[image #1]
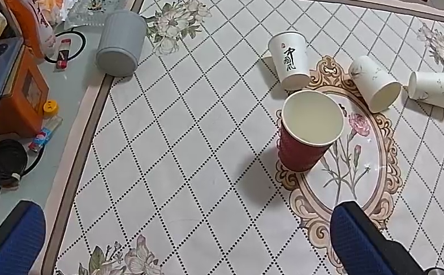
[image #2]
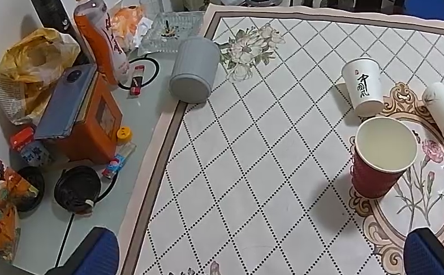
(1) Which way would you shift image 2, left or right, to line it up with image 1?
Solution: Left
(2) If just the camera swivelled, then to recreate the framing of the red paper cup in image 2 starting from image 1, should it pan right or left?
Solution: Left
